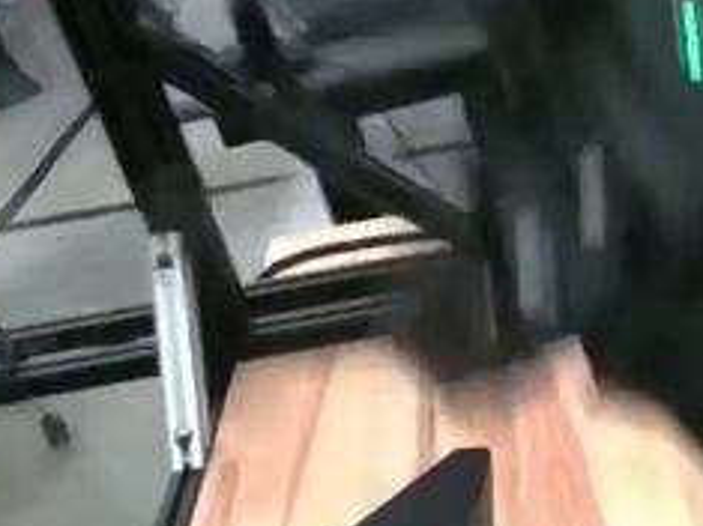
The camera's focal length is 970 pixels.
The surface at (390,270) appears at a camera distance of 75 centimetres.
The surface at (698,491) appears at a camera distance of 48 centimetres.
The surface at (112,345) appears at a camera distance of 75 centimetres.
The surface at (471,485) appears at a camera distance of 9 centimetres.
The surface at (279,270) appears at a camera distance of 80 centimetres.
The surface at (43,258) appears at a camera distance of 317 centimetres.
